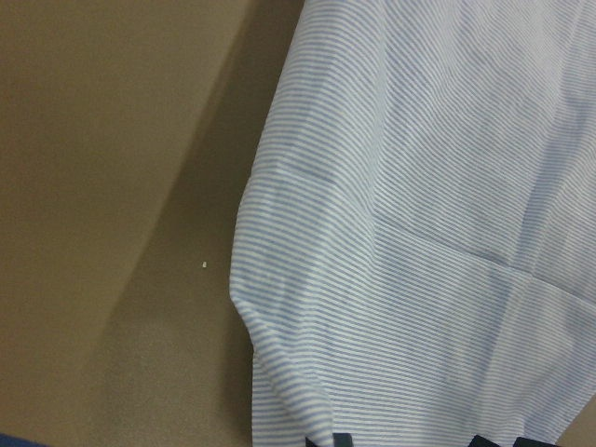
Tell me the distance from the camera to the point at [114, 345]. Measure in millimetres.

188

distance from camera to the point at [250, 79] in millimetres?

208

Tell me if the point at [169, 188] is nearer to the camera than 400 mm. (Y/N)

Y

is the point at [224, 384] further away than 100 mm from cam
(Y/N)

Y

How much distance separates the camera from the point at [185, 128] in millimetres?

196

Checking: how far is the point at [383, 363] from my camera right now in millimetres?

241

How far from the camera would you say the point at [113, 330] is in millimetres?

187

